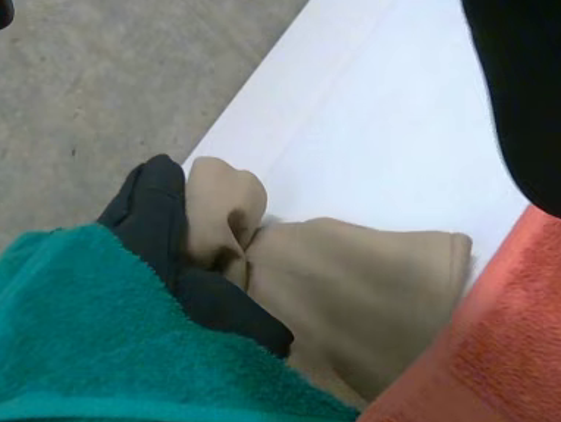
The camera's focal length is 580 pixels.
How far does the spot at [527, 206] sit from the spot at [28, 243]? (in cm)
About 29.3 centimeters.
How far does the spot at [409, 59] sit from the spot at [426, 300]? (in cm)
About 21.2 centimeters.
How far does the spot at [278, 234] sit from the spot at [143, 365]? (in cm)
About 14.9 centimeters.
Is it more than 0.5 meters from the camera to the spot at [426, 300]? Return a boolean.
False
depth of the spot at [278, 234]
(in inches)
About 14.4 inches.
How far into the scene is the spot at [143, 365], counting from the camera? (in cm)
About 23.6 centimeters.
